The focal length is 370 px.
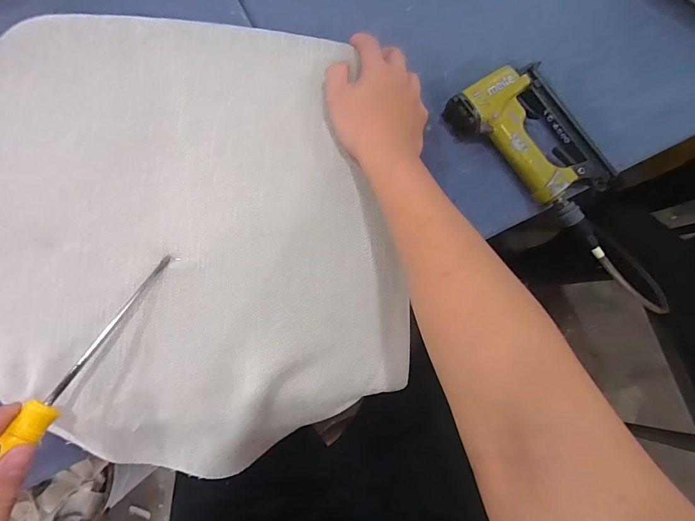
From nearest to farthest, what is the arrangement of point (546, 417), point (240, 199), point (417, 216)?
point (546, 417), point (417, 216), point (240, 199)

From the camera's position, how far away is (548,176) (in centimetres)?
44.4

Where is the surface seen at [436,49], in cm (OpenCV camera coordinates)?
(12.2, -29.0, 50.4)

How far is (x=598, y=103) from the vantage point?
512 mm

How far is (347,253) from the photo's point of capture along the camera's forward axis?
1.208ft

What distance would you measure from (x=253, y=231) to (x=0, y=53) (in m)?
0.33

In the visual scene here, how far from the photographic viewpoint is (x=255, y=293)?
1.136 ft

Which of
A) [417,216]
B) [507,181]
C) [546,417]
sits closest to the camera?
[546,417]

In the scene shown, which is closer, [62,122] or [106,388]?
[106,388]

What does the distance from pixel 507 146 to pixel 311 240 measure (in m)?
0.28

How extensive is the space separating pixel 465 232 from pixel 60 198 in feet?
1.22

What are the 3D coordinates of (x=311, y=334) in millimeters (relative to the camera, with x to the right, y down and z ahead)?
(-34, 71, 349)

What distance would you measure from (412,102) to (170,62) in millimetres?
259

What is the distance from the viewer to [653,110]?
20.10 inches

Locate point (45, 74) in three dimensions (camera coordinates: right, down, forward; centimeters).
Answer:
(-31.1, -19.2, 37.8)

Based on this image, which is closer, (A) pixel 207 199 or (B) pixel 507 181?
(A) pixel 207 199

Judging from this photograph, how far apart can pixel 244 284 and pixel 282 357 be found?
78 mm

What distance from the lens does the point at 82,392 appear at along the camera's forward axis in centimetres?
31.4

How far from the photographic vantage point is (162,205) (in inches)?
13.87

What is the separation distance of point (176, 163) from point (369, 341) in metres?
0.26

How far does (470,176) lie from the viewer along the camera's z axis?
18.41 inches

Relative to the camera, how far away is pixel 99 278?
33.6 centimetres

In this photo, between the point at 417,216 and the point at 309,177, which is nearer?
the point at 417,216
